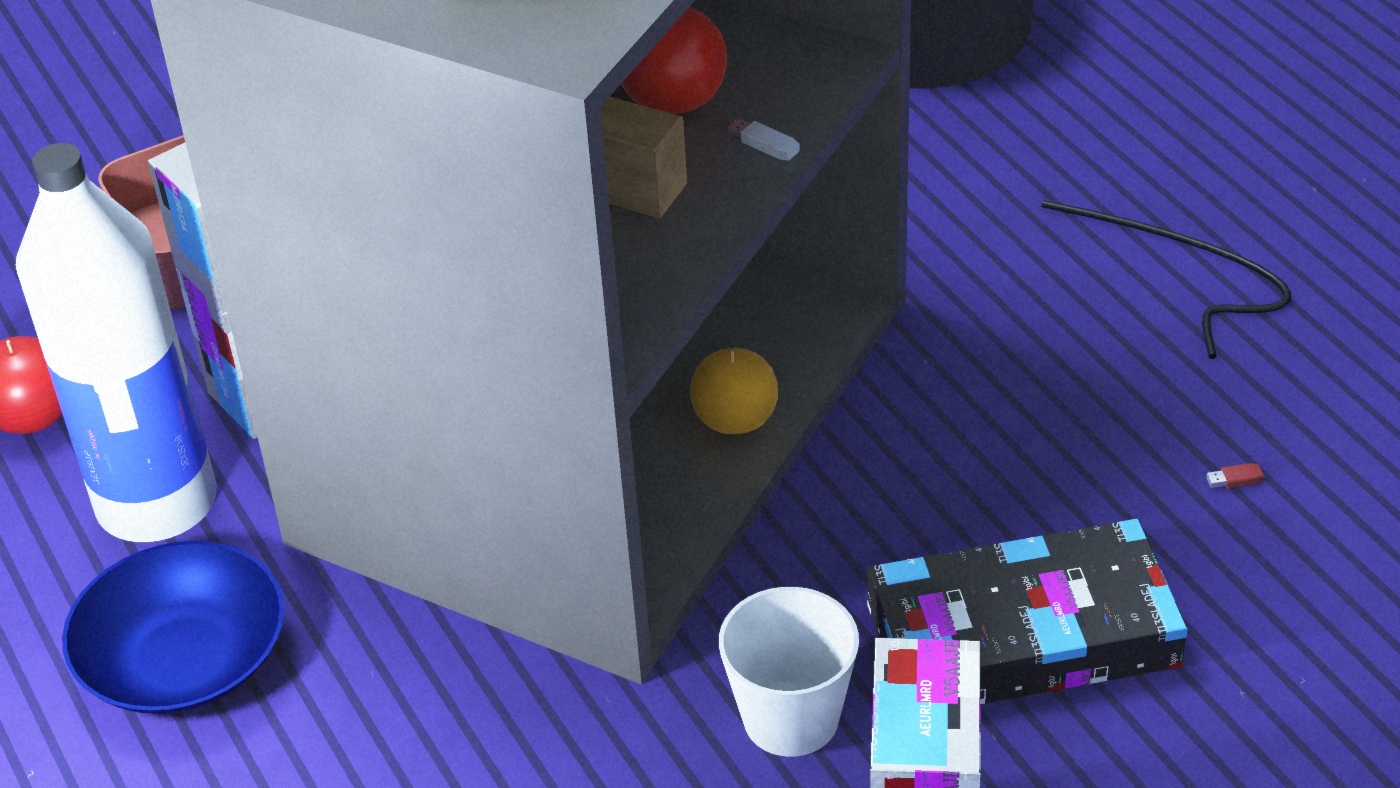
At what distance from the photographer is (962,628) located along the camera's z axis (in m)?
1.58

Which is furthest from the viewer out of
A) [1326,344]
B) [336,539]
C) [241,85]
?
[1326,344]

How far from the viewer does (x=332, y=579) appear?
66.46 inches

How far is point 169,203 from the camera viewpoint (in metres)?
1.68

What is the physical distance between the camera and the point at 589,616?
1586mm

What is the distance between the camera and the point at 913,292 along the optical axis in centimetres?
187.2

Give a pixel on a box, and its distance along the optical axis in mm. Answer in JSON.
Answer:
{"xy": [1039, 608], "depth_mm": 1588}

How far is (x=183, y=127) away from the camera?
4.776 ft

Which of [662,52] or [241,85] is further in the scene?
[662,52]

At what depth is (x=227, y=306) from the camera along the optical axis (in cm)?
155.6

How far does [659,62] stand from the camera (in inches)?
62.70

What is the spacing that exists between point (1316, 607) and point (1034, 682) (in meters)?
0.21

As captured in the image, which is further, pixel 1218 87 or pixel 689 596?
pixel 1218 87

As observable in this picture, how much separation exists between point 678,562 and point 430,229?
0.36m

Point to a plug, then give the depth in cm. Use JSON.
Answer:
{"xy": [765, 139], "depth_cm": 160.2}

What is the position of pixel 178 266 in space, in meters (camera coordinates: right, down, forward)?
(-0.371, -0.091, 1.733)

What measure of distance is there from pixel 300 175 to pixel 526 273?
154 millimetres

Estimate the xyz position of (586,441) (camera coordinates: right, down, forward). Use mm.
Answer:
(-68, 29, 1464)

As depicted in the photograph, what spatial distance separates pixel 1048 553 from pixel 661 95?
397 millimetres
